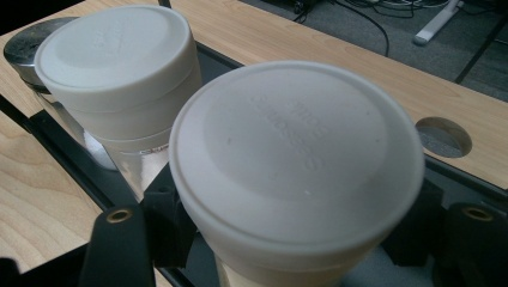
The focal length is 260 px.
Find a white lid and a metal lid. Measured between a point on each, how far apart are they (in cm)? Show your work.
White lid: pixel (116, 59), depth ≈ 8.9 cm
Metal lid: pixel (24, 46), depth ≈ 14.1 cm
Offset across the image ≈ 8.1 cm
Depth offset = 14.1 − 8.9 = 5.2 cm
Distance = √(offset across the image² + depth offset²) = √(8.1² + 5.2²) = 9.6 cm
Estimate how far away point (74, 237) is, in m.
0.192
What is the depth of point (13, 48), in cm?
14.0
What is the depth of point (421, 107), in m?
0.260
